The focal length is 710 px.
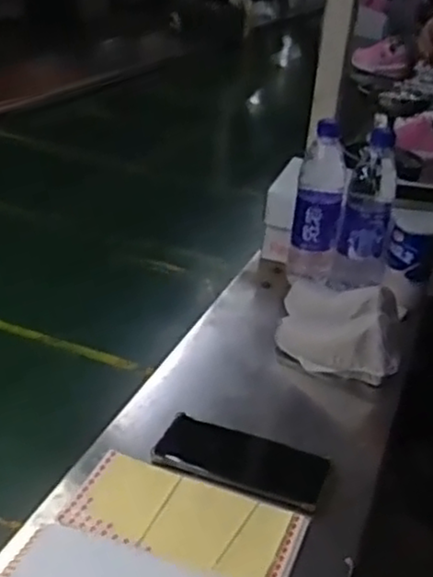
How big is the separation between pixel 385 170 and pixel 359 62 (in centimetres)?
187.3

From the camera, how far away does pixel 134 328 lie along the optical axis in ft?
3.652

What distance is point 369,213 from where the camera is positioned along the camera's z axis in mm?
966

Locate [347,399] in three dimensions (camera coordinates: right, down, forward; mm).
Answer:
(154, 130, 824)

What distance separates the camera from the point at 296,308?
926 millimetres

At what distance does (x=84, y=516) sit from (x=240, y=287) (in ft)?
1.697

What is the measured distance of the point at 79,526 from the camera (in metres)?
0.570

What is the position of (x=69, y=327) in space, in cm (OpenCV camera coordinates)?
(-24.0, 6.5, 116.6)

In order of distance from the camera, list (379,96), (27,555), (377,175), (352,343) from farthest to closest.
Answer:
(379,96), (377,175), (352,343), (27,555)

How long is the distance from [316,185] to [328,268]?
0.118 metres

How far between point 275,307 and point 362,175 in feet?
0.670

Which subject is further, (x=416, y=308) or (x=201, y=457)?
(x=416, y=308)

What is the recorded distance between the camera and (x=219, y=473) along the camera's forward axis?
65.4 centimetres

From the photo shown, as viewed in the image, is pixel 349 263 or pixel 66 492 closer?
pixel 66 492

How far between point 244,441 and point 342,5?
708 mm

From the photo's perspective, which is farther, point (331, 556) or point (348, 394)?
point (348, 394)

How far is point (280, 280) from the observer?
1030 mm

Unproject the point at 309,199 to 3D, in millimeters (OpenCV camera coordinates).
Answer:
(124, -115, 981)

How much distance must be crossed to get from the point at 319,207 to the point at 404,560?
36.67 inches

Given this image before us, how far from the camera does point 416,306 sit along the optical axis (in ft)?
3.263

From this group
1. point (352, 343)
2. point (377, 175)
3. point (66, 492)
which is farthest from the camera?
point (377, 175)

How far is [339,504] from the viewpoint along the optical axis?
2.052 feet

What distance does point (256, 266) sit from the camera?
3.546 feet
